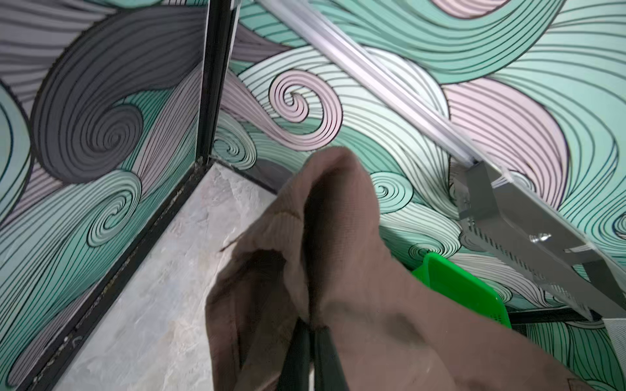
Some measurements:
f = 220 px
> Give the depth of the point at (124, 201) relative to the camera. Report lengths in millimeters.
374 millimeters.
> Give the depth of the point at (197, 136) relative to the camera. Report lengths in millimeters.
540 millimeters.
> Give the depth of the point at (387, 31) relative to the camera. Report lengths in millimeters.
325 millimeters.
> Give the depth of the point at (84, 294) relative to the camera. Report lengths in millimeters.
389 millimeters.
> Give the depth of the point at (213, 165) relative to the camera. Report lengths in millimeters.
580 millimeters.
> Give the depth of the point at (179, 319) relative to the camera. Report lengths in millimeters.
411 millimeters.
